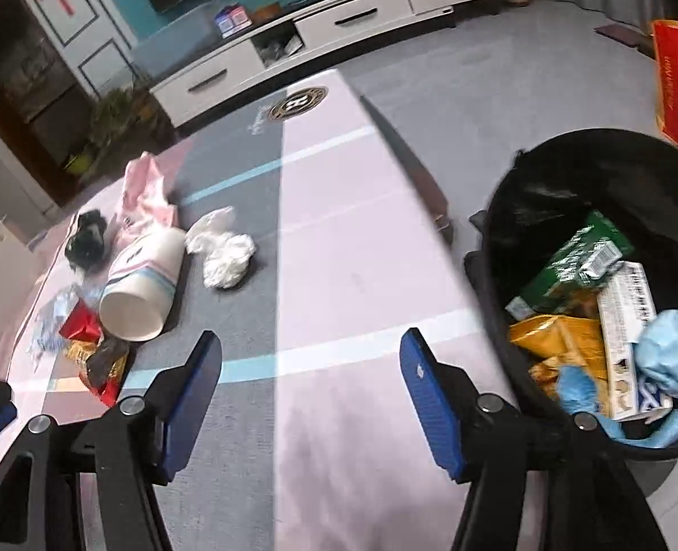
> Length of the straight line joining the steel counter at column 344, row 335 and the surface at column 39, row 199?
No steel counter in this image.
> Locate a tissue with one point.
column 222, row 252
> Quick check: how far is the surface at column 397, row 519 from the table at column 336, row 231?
18.4 cm.
